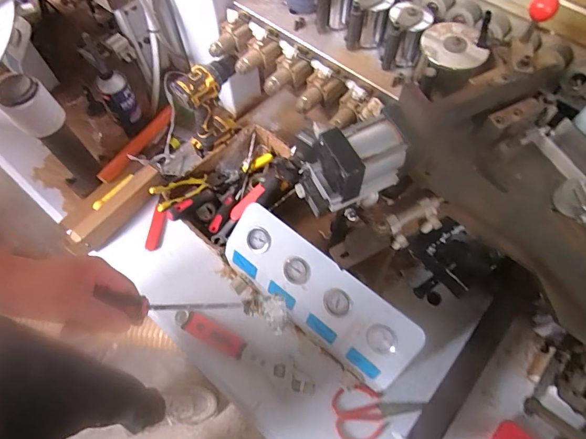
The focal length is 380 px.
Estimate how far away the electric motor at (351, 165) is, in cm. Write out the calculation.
Edges: (295, 189), (403, 138)
Actual size ≈ 16.4 cm
Size in the image = √((403 - 295)² + (189 - 138)²) = 119 px
Distance from the camera = focal length × actual size / size in the image = 380 × 16.4 / 119 = 52.4 cm
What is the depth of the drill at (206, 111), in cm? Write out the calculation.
Edges: (202, 64), (202, 156)
Actual size ≈ 19.8 cm
Size in the image = 156 - 64 = 92 px
Distance from the camera = focal length × actual size / size in the image = 380 × 19.8 / 92 = 81.8 cm
